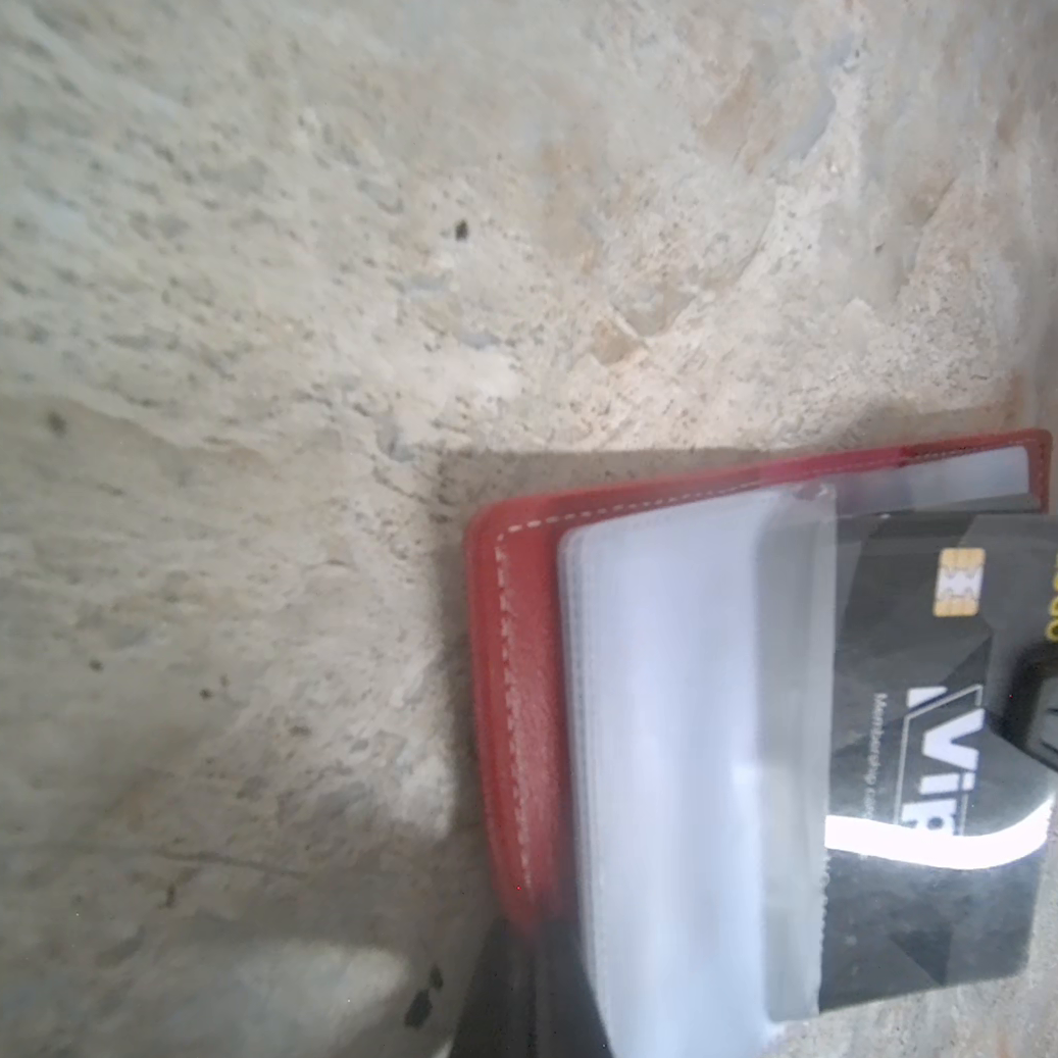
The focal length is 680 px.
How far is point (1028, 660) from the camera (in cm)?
12.8
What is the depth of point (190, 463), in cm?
6.7
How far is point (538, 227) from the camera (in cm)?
8.7
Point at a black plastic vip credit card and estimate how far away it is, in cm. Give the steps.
Position in the image: (956, 588)
Edges: (947, 984), (969, 515)
Span in pixels = sqrt((969 - 947)**2 + (984 - 515)**2) = 470 px
Real span ~ 8.9 cm
Distance = focal length * real span / span in pixels = 680 * 8.9 / 470 = 12.9 cm
